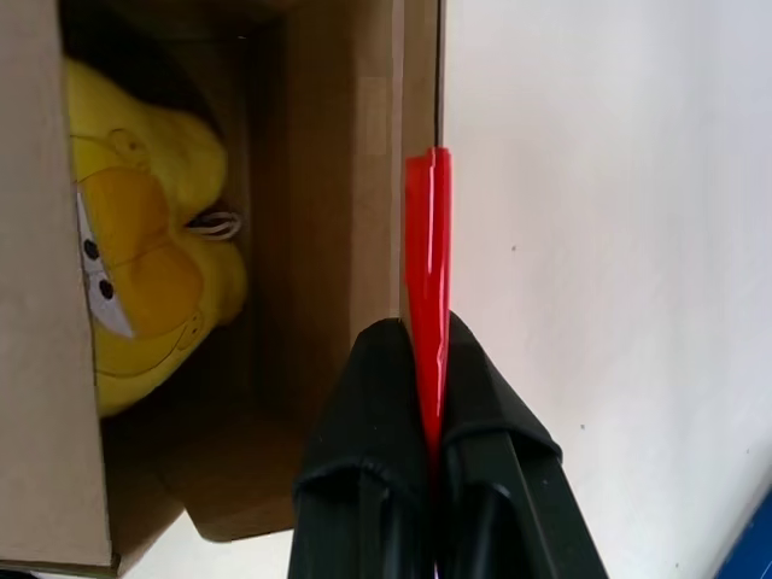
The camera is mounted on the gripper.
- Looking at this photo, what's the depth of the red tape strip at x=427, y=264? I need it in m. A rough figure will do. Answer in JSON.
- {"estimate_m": 0.07}
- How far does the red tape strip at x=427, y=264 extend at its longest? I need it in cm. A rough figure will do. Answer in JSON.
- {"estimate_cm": 4}
